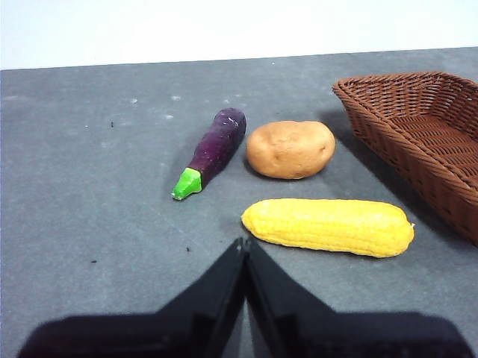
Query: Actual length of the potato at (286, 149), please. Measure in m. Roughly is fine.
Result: Roughly 0.09m.
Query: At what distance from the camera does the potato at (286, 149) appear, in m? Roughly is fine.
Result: Roughly 0.33m from the viewpoint.
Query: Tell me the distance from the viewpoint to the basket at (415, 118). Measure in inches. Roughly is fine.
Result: It's about 19in away.
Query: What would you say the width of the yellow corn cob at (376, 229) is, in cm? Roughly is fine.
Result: I'd put it at 4cm.
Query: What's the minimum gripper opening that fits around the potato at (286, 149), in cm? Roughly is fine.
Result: I'd estimate 6cm.
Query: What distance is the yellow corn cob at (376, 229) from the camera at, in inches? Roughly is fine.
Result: The camera is 10in from the yellow corn cob at (376, 229).
